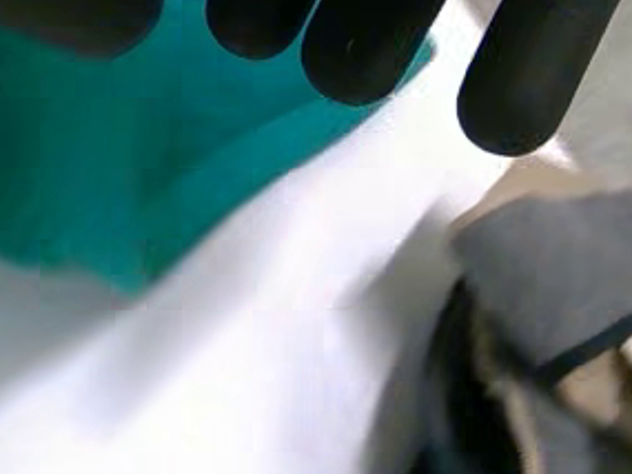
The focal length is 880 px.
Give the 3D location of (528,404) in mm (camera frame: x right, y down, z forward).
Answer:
(52, 41, 228)

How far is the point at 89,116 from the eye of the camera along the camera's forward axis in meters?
0.232

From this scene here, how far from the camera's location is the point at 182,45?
279mm

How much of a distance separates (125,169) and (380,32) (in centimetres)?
12.6

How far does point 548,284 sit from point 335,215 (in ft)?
0.316

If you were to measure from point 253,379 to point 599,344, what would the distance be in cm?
8.9

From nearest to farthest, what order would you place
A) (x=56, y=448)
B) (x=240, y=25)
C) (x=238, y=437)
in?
(x=240, y=25)
(x=56, y=448)
(x=238, y=437)

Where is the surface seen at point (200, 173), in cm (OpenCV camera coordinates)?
(-3.5, -1.9, 26.0)

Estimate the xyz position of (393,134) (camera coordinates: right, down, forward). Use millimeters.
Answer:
(33, -45, 382)

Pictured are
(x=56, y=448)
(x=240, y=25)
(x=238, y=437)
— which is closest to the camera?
(x=240, y=25)

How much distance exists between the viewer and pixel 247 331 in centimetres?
24.7

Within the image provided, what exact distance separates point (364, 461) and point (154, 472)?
0.080 m

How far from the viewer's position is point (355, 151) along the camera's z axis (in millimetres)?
345

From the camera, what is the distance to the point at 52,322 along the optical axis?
196 millimetres

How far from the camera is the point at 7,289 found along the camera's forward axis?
0.623 ft

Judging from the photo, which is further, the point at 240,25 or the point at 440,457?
the point at 440,457

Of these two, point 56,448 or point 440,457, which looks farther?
point 440,457

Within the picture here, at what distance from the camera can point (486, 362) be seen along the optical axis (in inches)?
9.31

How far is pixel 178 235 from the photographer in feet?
0.791

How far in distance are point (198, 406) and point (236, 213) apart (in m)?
0.067

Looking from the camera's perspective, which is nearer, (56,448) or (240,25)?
(240,25)

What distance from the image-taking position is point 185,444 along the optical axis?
0.695ft

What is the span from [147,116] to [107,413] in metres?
0.092
